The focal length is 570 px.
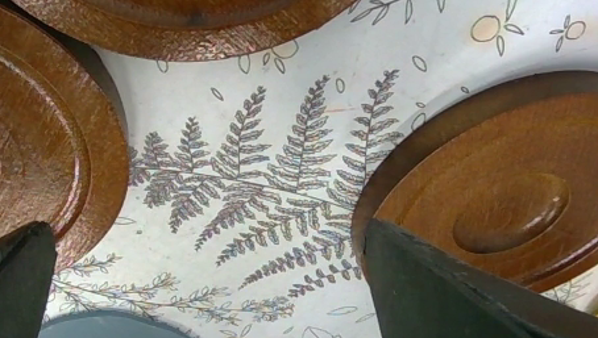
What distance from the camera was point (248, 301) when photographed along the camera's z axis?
0.739 ft

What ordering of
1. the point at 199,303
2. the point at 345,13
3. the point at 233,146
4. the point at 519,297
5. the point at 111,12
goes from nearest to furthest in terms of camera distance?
the point at 519,297 → the point at 111,12 → the point at 345,13 → the point at 233,146 → the point at 199,303

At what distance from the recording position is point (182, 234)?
190mm

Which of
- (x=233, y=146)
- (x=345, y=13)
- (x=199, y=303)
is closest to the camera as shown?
(x=345, y=13)

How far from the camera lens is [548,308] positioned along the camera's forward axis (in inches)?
3.69

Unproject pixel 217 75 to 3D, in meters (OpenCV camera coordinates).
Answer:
(-0.022, -0.025, 0.151)

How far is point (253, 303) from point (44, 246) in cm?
11.0

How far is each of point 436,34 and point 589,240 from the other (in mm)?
116

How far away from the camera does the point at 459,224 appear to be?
209 millimetres

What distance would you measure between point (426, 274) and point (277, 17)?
0.212 feet

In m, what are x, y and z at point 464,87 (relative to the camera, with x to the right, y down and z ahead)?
(0.047, -0.024, 0.176)

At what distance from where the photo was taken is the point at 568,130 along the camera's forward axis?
186 mm

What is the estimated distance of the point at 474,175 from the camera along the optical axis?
191 mm

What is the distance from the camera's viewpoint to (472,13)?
0.519ft

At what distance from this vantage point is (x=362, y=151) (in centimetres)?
18.4

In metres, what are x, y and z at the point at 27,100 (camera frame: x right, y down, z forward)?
(-0.066, -0.017, 0.130)

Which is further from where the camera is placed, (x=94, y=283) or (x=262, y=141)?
(x=94, y=283)

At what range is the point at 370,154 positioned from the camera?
18.5 cm

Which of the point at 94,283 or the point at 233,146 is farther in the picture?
the point at 94,283

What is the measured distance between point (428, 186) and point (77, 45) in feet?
0.376

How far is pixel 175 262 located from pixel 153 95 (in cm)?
7.3

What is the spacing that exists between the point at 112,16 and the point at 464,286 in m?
0.088

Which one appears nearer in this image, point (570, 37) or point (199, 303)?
point (570, 37)
